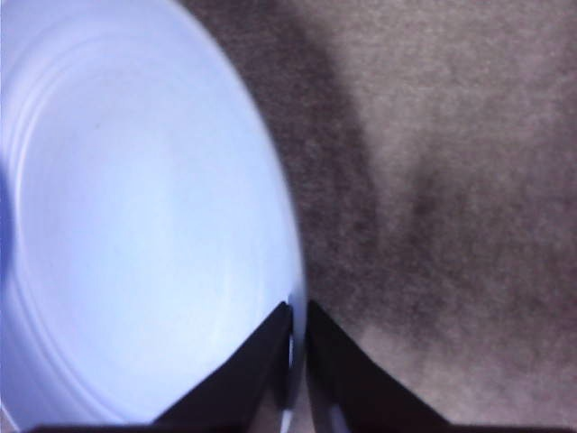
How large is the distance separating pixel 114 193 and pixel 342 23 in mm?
107

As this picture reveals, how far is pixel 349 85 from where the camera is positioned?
0.116 meters

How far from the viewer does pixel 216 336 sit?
0.146 metres

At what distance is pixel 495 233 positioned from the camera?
0.103m

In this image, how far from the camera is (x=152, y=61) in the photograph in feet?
0.473

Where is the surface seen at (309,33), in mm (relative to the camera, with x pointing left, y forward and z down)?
(-4, 120, -53)

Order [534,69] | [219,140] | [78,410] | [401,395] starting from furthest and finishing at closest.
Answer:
[78,410] > [219,140] > [534,69] > [401,395]

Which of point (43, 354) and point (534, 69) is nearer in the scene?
point (534, 69)

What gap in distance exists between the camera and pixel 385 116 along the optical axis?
0.113 metres

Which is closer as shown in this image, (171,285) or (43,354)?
(171,285)

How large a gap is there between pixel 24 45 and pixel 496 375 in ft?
0.667

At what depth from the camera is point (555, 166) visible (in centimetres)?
9.5

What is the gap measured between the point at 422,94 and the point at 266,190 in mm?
55

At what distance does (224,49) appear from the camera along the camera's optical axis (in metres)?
0.136

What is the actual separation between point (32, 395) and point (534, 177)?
0.706ft

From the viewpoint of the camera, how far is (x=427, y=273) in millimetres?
112

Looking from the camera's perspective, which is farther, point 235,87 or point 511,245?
point 235,87

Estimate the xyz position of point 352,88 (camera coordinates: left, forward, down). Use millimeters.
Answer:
(-16, 116, -36)

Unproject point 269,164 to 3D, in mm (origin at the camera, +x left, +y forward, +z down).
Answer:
(9, 132, -16)

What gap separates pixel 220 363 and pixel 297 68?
0.337 ft

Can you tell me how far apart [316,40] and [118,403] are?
16.0 centimetres

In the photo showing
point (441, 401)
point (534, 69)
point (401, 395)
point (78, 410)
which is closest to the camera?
point (401, 395)

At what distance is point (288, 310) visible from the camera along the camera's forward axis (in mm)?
114
